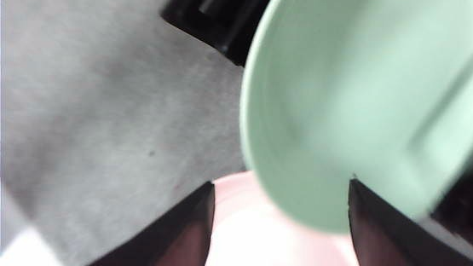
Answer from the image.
[request] how to center the jaws on the pale green plate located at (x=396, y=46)? left or right, up or down, how much
[cm] Answer in JSON. Use signs: + is right and up.
[reply] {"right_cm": 7.0, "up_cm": 1.9}
[request] Question for the scene: gripper goes 27 cm ahead in its facing direction — is the pale green plate still beyond it? Answer in JSON.
[reply] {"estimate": false}
